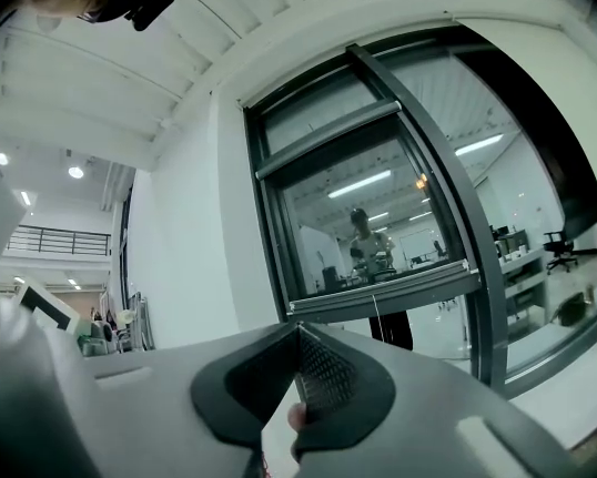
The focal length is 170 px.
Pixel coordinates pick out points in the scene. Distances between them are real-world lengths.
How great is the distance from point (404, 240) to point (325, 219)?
334 mm

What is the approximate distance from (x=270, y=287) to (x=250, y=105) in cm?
126.2

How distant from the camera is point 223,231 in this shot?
61.5cm

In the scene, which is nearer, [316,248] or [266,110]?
[316,248]

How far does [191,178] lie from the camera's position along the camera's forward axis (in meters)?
0.807

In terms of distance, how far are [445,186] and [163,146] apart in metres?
2.030

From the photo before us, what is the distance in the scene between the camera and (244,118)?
3.313 feet

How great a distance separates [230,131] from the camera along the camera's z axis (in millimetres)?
837

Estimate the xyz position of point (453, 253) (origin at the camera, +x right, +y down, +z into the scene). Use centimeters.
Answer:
(52.9, 4.6, 44.8)

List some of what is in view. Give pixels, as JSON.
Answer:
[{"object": "thin cord", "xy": [374, 307]}]

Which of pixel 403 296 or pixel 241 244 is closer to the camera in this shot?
pixel 403 296

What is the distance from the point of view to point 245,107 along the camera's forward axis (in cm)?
103.3

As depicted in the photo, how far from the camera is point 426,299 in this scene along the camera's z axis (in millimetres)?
468

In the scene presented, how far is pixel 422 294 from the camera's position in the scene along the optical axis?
0.478 meters

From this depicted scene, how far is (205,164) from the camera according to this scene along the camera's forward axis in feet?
2.418

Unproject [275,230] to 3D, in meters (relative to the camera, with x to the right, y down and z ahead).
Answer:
(-0.111, -0.044, 0.813)

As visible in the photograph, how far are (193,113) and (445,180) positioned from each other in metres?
1.607
